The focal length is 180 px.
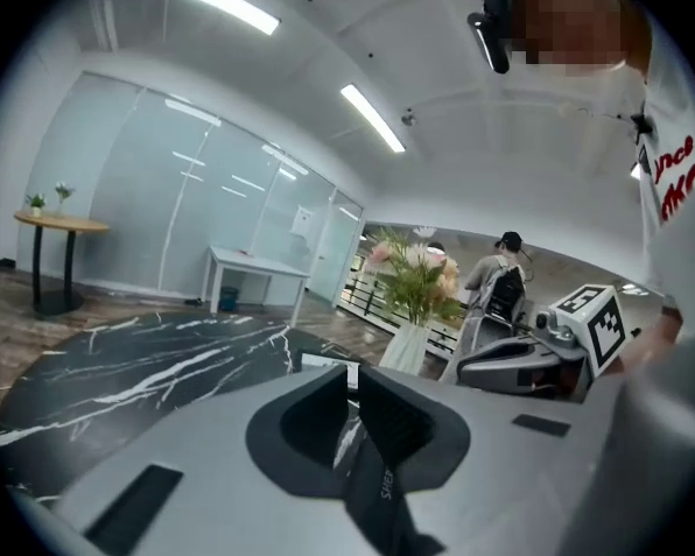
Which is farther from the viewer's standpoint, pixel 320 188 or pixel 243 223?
pixel 320 188

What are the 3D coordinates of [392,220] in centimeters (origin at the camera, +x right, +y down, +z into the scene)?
(90.5, -116.2, 341.1)

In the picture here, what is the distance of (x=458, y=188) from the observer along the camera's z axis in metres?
2.619

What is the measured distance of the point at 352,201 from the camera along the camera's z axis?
3515 mm

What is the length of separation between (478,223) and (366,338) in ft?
8.596

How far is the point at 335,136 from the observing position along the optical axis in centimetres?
269.9

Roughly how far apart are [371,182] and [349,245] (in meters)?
1.553

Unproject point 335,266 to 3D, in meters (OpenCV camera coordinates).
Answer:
(-0.260, -0.248, 3.713)

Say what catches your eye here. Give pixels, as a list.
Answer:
- person [496,275]
- case [383,486]

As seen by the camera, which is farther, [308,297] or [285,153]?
[308,297]

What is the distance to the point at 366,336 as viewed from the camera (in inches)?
111.27

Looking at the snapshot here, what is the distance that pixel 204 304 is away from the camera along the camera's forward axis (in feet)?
6.458

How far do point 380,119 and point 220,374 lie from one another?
2.658 meters

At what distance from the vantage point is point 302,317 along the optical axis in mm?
2741

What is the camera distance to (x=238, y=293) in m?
2.349

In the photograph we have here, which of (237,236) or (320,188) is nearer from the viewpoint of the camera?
(237,236)

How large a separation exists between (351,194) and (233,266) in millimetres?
2814

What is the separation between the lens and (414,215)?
122.95 inches
